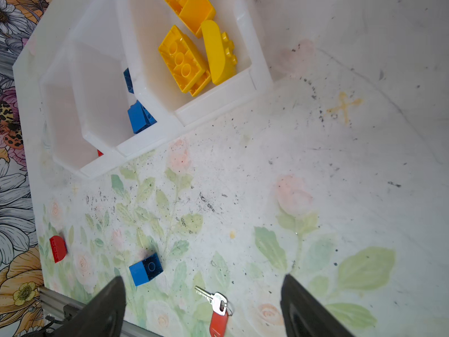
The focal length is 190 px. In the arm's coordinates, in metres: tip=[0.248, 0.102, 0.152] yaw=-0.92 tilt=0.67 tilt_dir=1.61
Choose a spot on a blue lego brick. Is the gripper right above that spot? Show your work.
Blue lego brick: pixel (137, 120)
Where the gripper would land: (272, 213)
Gap right in the image ~ -0.201 m
Gap up in the image ~ 0.112 m
Image right, in the arm's axes = (cos(yaw), sin(yaw)) = (cos(-0.92), sin(-0.92)) = (0.606, -0.796)
Image up, in the arm's axes = (-sin(yaw), cos(yaw)) = (0.796, 0.606)
Move = gap right * image right + gap up * image up = -0.201 * (0.606, -0.796) + 0.112 * (0.796, 0.606) = (-0.033, 0.228) m
New position = tip + move = (0.248, 0.102) + (-0.033, 0.228) = (0.215, 0.330) m
Length of the move = sqrt((-0.033)**2 + 0.228**2) = 0.230 m
Lined up (within 0.02 m)? 0.230 >= 0.02, so no
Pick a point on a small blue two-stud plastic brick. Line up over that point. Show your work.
Small blue two-stud plastic brick: pixel (145, 269)
Where the gripper would land: (272, 213)
Gap right in the image ~ -0.178 m
Gap up in the image ~ -0.103 m
Image right, in the arm's axes = (cos(yaw), sin(yaw)) = (cos(-0.92), sin(-0.92)) = (0.606, -0.796)
Image up, in the arm's axes = (-sin(yaw), cos(yaw)) = (0.796, 0.606)
Move = gap right * image right + gap up * image up = -0.178 * (0.606, -0.796) + (-0.103) * (0.796, 0.606) = (-0.190, 0.079) m
New position = tip + move = (0.248, 0.102) + (-0.190, 0.079) = (0.058, 0.181) m
Length of the move = sqrt((-0.190)**2 + 0.079**2) = 0.206 m
Lined up to begin with (within 0.02 m)? 0.206 >= 0.02, so no
